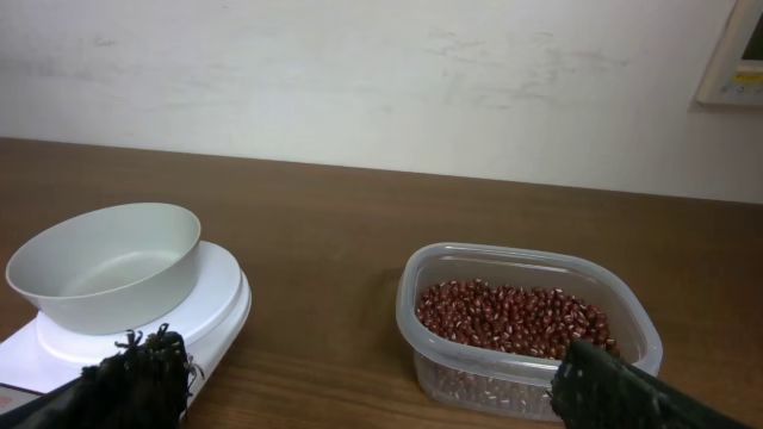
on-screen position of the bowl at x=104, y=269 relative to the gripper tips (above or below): above
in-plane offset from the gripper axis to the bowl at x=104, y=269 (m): left 0.230, then down 0.104
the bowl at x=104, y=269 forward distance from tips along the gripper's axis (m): 0.198
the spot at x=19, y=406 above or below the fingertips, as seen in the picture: below
